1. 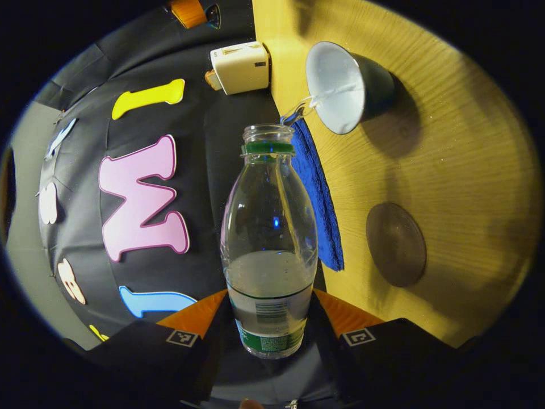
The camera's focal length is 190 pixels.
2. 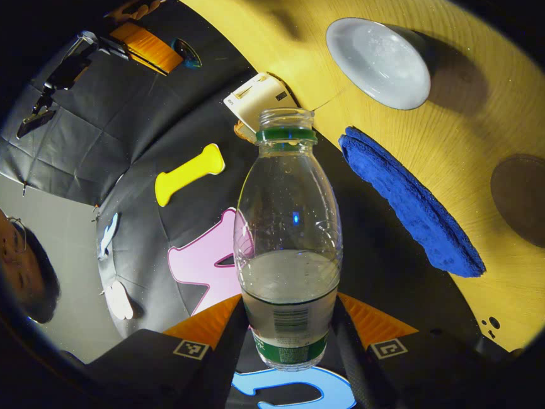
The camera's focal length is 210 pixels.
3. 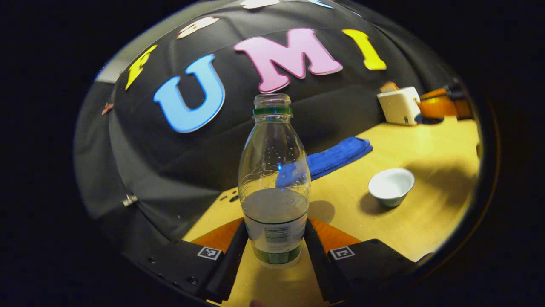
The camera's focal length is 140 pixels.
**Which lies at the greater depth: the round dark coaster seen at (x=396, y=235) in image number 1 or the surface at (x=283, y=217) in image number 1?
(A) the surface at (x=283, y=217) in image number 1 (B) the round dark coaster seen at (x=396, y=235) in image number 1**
(B) the round dark coaster seen at (x=396, y=235) in image number 1

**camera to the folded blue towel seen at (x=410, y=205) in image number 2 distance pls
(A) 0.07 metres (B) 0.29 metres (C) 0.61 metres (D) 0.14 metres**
(B) 0.29 metres

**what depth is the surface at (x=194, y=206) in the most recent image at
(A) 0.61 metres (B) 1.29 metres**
(A) 0.61 metres

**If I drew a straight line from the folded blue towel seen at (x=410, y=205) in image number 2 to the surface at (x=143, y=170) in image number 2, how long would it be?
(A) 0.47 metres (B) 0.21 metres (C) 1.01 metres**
(C) 1.01 metres

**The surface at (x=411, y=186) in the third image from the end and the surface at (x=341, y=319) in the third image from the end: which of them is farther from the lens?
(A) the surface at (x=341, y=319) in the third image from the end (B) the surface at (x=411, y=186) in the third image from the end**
(B) the surface at (x=411, y=186) in the third image from the end

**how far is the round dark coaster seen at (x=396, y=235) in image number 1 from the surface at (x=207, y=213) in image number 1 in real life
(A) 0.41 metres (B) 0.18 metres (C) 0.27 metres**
(A) 0.41 metres

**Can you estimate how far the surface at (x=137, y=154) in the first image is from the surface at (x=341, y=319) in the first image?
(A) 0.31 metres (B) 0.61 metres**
(B) 0.61 metres

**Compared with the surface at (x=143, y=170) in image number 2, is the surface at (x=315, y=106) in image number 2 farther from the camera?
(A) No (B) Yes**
(A) No

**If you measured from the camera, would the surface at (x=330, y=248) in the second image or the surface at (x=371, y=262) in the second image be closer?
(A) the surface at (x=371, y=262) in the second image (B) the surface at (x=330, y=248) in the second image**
(B) the surface at (x=330, y=248) in the second image

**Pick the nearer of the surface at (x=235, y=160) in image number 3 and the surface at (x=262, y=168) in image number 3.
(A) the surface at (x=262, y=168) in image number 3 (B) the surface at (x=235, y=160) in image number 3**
(A) the surface at (x=262, y=168) in image number 3

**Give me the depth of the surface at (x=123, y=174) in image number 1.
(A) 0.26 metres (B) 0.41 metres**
(B) 0.41 metres

